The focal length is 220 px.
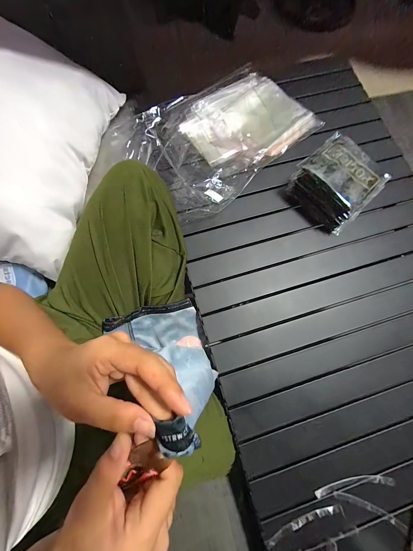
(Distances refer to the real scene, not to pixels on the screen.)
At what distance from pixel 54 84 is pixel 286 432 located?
0.78 meters

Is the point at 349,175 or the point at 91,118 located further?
the point at 91,118

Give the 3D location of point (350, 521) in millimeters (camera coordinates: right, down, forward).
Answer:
(244, 415, 370)

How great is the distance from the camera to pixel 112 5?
0.41 meters

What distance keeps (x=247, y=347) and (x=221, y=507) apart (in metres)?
0.30

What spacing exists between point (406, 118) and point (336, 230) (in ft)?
3.89

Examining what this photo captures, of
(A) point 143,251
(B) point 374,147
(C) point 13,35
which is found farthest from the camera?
(B) point 374,147

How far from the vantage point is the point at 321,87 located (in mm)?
597

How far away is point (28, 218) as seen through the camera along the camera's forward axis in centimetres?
37.9

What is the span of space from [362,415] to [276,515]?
0.23m

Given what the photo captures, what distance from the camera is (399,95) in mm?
1137

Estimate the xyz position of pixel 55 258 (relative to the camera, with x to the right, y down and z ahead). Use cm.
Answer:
(-28.7, -3.2, 41.7)

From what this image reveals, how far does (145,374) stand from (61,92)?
565mm

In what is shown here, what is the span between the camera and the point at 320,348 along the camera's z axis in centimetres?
43.4

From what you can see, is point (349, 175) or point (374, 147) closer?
point (349, 175)

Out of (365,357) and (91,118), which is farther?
(91,118)

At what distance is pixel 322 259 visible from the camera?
1.565 ft

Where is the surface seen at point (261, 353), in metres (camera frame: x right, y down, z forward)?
(0.109, 0.153, 0.430)

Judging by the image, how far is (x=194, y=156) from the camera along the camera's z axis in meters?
0.53

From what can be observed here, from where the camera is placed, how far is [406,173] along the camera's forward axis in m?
0.53

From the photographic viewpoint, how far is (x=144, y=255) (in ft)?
1.25

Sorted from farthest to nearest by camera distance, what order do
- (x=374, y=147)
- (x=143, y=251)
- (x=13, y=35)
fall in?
(x=374, y=147) > (x=13, y=35) > (x=143, y=251)

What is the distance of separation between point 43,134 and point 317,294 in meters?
0.60
